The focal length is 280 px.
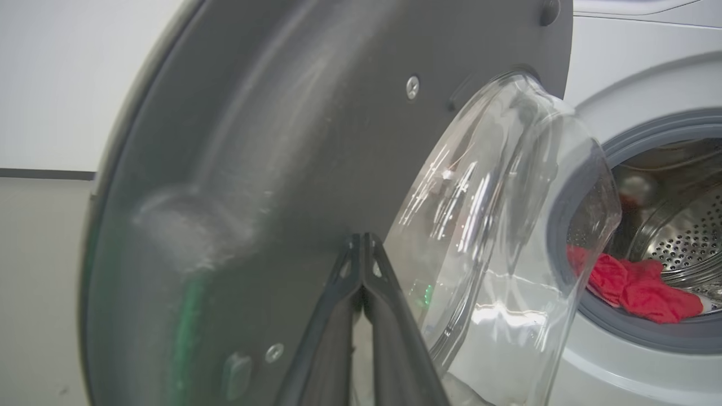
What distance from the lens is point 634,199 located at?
57.9 centimetres

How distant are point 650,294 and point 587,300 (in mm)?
102

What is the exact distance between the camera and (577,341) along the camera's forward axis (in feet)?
1.44

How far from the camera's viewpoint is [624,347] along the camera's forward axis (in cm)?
40.2

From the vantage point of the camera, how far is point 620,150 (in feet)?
1.14

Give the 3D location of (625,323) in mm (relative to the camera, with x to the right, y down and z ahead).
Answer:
(405, 190, 399)

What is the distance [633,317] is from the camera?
414 mm

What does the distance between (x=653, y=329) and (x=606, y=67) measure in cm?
38.6

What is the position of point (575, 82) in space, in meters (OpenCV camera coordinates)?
(0.276, -0.148, 0.340)

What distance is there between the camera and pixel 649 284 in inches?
16.77

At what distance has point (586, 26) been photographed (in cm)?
31.7

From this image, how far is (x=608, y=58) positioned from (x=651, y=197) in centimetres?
43.4

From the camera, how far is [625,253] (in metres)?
0.60

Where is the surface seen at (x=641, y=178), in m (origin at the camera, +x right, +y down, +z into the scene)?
(0.598, -0.042, 0.558)

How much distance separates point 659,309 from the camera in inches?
15.98

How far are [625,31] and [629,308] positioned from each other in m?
0.41
